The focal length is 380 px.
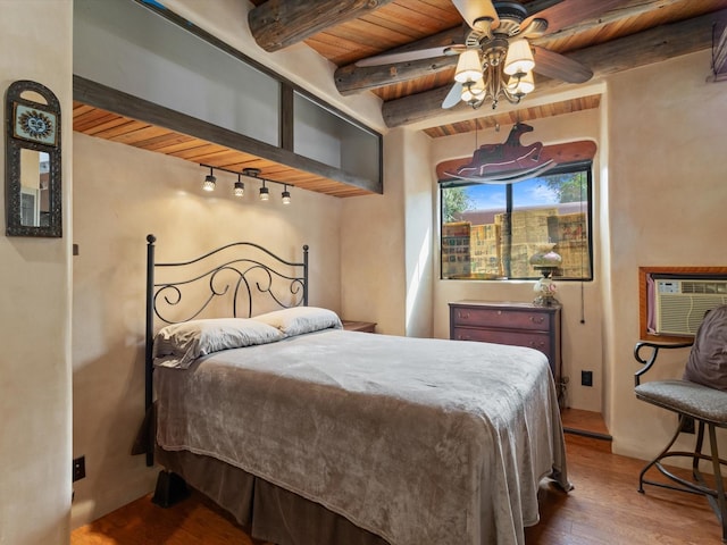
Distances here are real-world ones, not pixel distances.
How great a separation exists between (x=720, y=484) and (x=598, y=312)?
5.61 ft

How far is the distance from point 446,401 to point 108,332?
6.19ft

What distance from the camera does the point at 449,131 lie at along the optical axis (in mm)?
3994

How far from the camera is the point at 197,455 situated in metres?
2.00

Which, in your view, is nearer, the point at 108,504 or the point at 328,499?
the point at 328,499

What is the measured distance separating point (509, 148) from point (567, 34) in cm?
155

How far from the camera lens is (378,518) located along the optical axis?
1386 mm

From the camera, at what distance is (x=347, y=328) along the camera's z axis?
346 cm

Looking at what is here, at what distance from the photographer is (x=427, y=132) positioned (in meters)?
4.06

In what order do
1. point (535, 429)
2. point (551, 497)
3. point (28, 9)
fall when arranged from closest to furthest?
point (28, 9)
point (535, 429)
point (551, 497)

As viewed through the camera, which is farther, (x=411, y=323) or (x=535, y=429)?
(x=411, y=323)

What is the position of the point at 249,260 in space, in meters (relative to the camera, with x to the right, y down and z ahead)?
(-0.90, -0.09, 3.00)

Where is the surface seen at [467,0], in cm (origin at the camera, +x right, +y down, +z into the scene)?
(41, -108, 151)

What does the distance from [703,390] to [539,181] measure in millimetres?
2261

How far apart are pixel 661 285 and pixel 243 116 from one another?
302cm

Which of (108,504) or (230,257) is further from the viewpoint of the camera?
(230,257)

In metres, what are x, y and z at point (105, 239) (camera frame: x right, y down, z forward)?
(-1.44, -0.19, 2.12)

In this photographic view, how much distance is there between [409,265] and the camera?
373cm

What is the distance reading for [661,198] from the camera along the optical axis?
2.57 metres

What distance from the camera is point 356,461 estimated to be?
1.45 meters

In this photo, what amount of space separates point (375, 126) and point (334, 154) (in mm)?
485

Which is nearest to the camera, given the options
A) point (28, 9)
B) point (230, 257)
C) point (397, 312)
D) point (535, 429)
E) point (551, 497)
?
point (28, 9)

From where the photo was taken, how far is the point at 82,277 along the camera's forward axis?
2027mm
